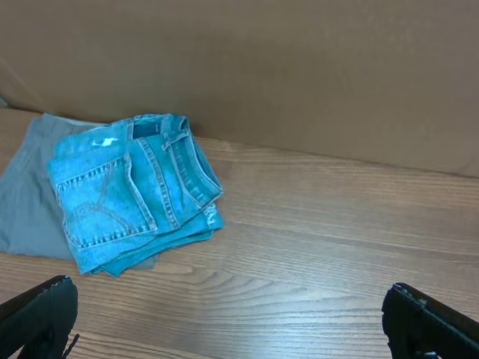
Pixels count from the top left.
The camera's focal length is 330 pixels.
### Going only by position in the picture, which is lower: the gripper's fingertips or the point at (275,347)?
The point at (275,347) is lower in the picture.

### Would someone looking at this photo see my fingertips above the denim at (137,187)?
No.

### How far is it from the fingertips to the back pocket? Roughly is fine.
Measured from the fingertips, the back pocket is 44 cm away.

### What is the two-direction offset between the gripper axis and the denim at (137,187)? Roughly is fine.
The in-plane displacement from the gripper axis to the denim at (137,187) amounts to 15 cm left and 16 cm down.

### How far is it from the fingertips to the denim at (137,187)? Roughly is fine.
Measured from the fingertips, the denim at (137,187) is 43 cm away.

